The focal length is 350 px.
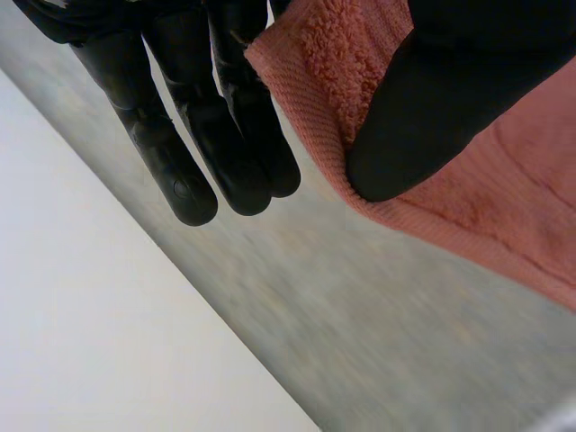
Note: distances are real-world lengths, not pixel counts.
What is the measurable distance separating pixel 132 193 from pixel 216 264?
0.655 ft

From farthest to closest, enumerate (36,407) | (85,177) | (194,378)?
(85,177)
(194,378)
(36,407)

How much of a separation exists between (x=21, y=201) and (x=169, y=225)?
0.218 meters

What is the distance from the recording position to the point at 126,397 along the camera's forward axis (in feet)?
1.484

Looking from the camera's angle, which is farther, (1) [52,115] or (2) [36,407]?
(1) [52,115]

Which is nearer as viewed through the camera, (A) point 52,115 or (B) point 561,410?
(B) point 561,410

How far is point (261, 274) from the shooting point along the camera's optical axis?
0.564 metres

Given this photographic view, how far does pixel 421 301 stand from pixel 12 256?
0.576 metres

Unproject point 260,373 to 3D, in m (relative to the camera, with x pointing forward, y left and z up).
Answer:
(0.544, 0.044, -0.240)

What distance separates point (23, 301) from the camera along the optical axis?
460mm

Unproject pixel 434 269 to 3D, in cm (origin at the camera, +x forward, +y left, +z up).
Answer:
(50.1, -20.7, -7.2)

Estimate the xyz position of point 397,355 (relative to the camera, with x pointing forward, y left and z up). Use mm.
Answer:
(512, -158, -198)

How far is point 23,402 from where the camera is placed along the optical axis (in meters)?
0.405

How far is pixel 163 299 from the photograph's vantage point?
0.549 meters

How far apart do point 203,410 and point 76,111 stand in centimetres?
56.8

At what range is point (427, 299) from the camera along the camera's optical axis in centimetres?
50.3

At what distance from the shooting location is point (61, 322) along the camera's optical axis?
46.7 cm

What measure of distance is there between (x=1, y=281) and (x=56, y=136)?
30.0cm

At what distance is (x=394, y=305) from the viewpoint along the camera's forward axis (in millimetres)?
514

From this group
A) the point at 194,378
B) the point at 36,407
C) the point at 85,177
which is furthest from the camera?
the point at 85,177

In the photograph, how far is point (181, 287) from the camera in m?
0.574

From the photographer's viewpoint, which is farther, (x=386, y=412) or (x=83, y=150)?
(x=83, y=150)

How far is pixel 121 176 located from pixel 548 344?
2.318 feet
